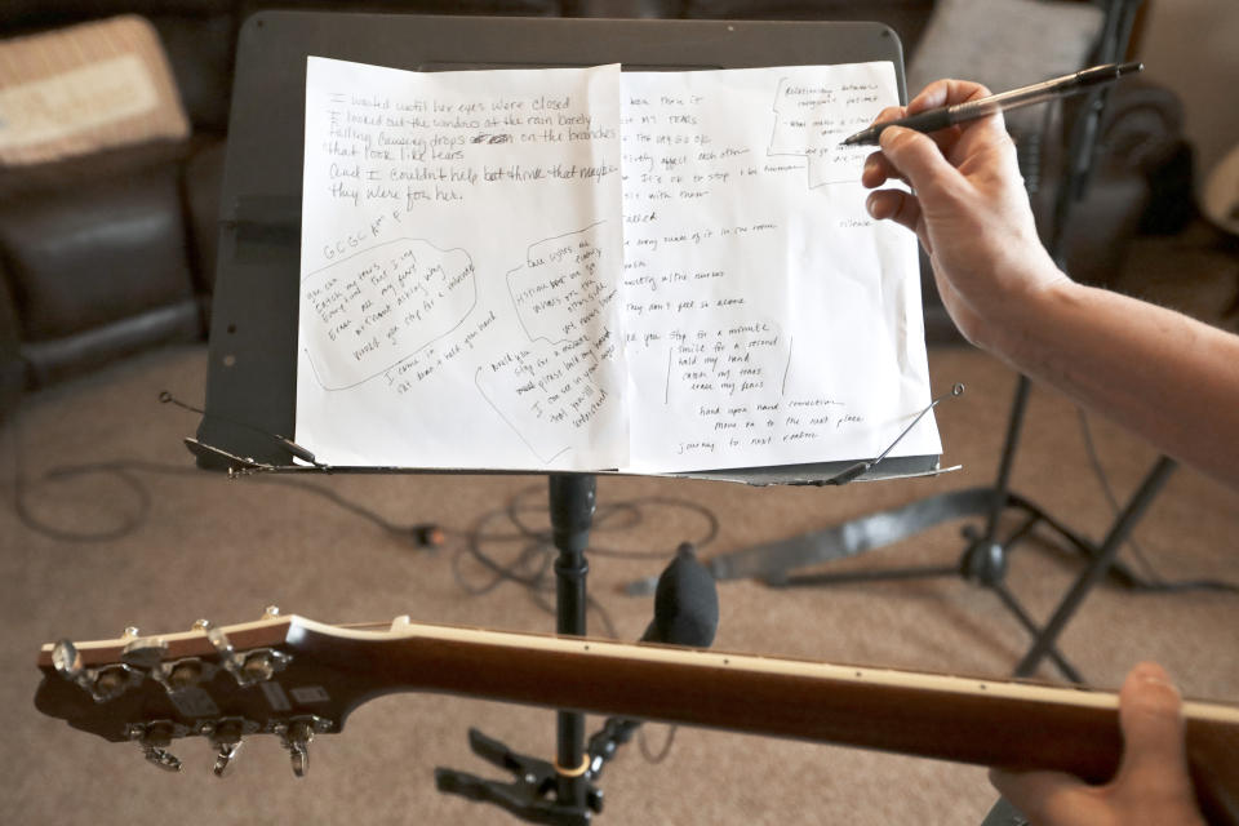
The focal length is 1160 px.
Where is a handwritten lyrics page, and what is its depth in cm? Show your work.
Pixel: (460, 270)
Endpoints: (456, 72), (467, 463)
Apparent size = √((467 − 456)² + (463 − 72)²) = 391 px
True size ≈ 24.0 cm
Distance from the camera = focal length × true size ÷ apparent size = 1160 × 24.0 ÷ 391 = 71.2 cm
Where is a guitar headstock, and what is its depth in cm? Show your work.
Pixel: (198, 689)
Endpoints: (40, 684), (371, 695)
Apparent size = √((371 − 40)² + (695 − 684)²) = 331 px
True size ≈ 17.7 cm
Distance from the camera = focal length × true size ÷ apparent size = 1160 × 17.7 ÷ 331 = 62.0 cm
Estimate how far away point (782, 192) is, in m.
0.73
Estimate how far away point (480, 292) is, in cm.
71.0
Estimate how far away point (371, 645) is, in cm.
63.1
